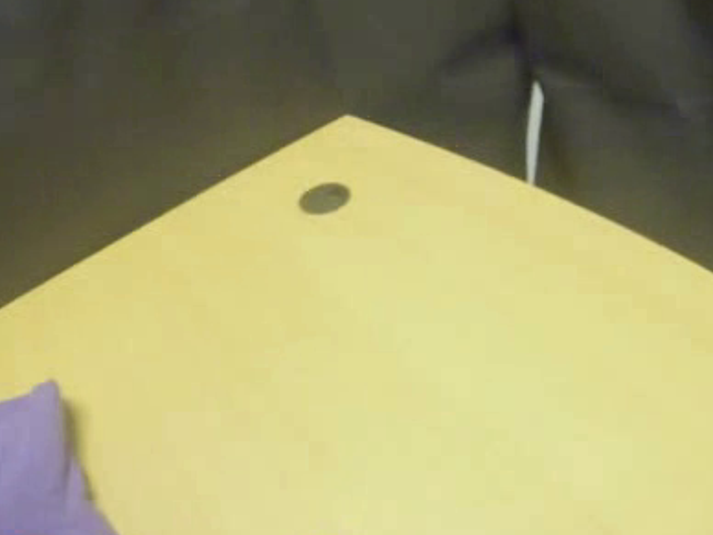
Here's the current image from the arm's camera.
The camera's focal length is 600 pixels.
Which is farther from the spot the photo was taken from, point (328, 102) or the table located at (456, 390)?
point (328, 102)
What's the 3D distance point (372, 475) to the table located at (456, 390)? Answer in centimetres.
8.2 cm
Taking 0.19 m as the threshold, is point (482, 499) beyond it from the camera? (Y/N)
Y
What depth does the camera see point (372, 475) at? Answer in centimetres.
32.9 cm
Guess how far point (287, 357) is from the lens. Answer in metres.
0.427 m
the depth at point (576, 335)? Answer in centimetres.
38.3 cm
